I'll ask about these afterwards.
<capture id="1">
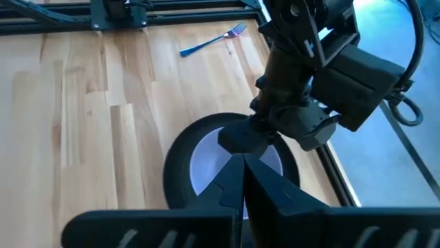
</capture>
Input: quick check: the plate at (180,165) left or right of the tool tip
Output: Relative to the end effector, the plate at (180,165) falls on the left.
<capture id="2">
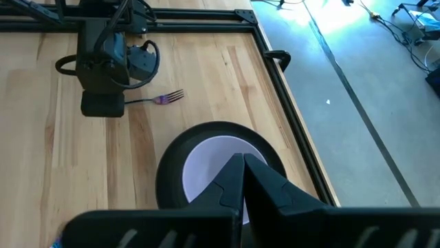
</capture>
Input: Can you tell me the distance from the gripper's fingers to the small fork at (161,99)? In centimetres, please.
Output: The gap from the gripper tips to the small fork at (161,99) is around 43.1 centimeters.
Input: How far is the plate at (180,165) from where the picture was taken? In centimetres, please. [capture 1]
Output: The z-distance from the camera to the plate at (180,165) is 41.8 centimeters.
